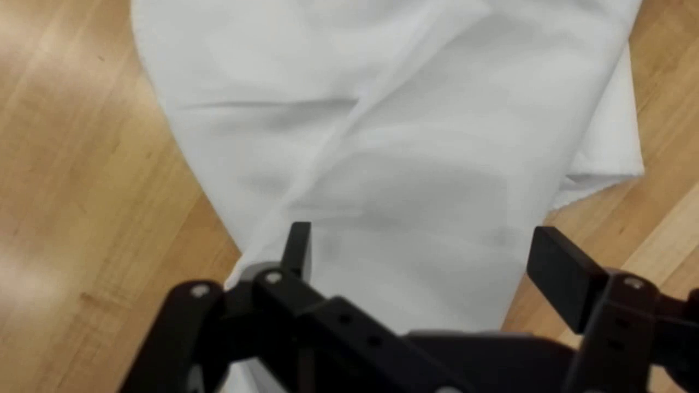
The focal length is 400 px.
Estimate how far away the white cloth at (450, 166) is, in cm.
18.4
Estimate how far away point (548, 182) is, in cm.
17.3
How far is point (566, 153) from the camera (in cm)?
17.0
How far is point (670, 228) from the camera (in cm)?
21.6
